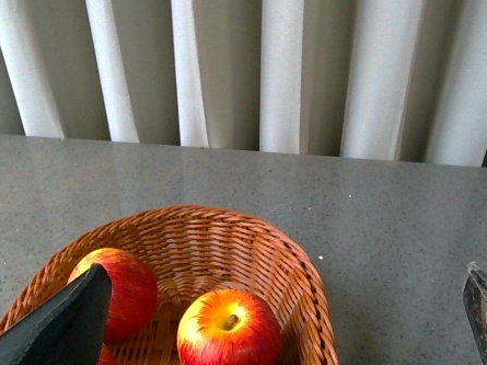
Give the vertical distance between the gripper's pointing direction and the red apple located at [228, 335] in the hand-mounted camera view. Measure in cm.
down 15.9

Sideways, where's the red apple located at [228, 335] compared to the fingertips (cm)?
left 1.9

Is the wicker basket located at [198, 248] found on the right side of the jaws from the camera's view? (yes/no)
No

How far must I push the gripper forward so the fingertips line up with the red apple located at [228, 335] (cm)? Digits only.
12.3

Checking: how far is the wicker basket from my camera right now (cm)? Digits only.
43.4

